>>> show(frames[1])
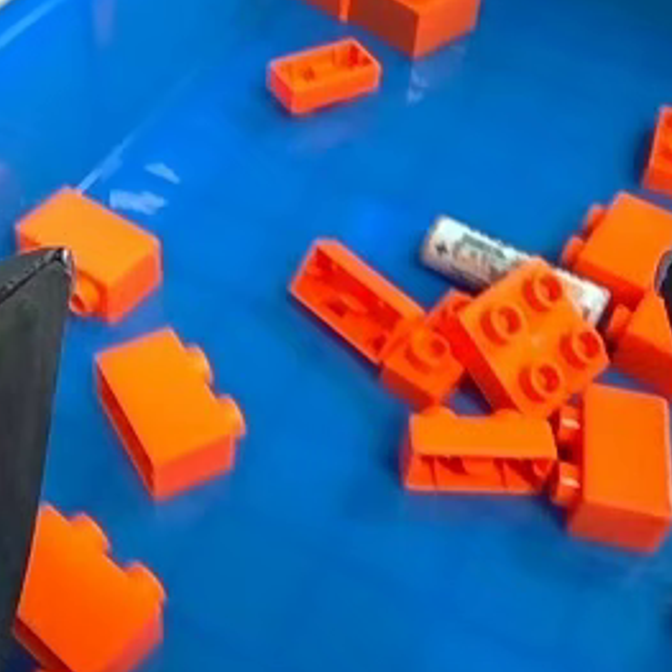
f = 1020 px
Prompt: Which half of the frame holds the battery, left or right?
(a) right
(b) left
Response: a

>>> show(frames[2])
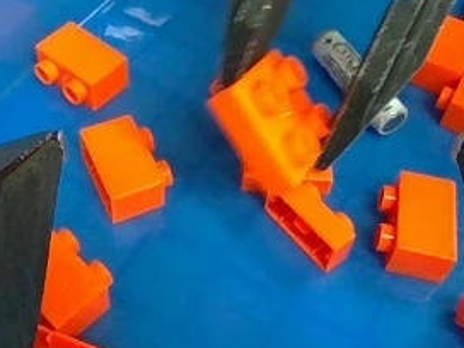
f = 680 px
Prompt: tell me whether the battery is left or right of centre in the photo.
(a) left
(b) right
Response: b

